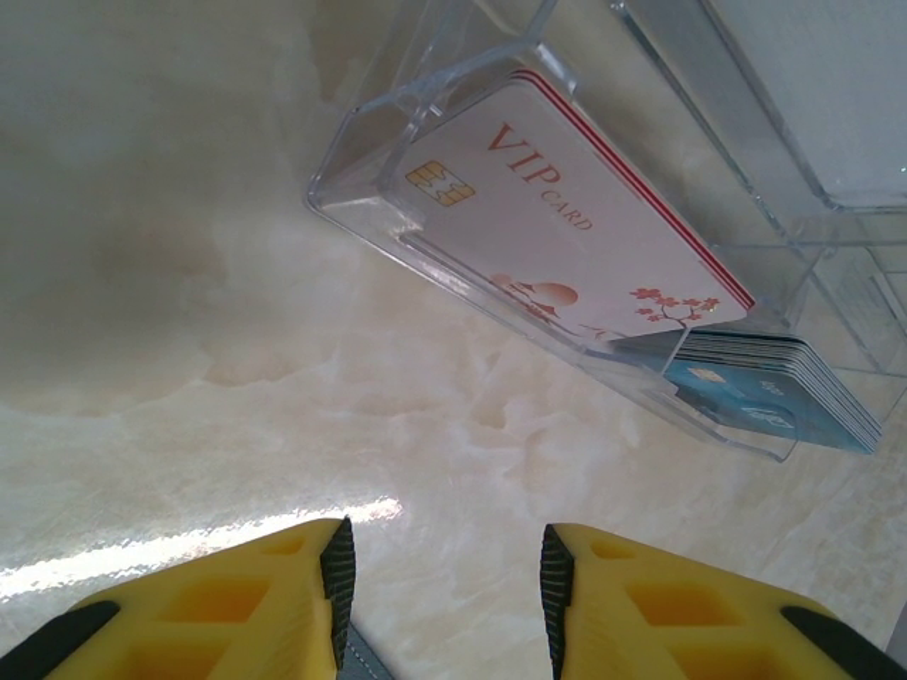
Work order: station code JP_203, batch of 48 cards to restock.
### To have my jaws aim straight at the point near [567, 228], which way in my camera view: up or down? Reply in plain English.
Up from the camera's view.

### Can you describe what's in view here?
A clear plastic holder with cards in it rests on a glossy, cream-coloured marbled surface. One compartment shows a pale card with red stripes and floral artwork, and another holds a stack of blue-green cards. Two yellow gripper fingers with black ridged tips reach in from the bottom edge.

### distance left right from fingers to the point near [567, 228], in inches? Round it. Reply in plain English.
Close to 1 inch to the right.

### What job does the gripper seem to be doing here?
Possibly picking up or sorting cards.

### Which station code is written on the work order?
The station code is JP_203.

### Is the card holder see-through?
Yes, it is made of clear plastic.

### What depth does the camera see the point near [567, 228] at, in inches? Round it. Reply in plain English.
4 inches.

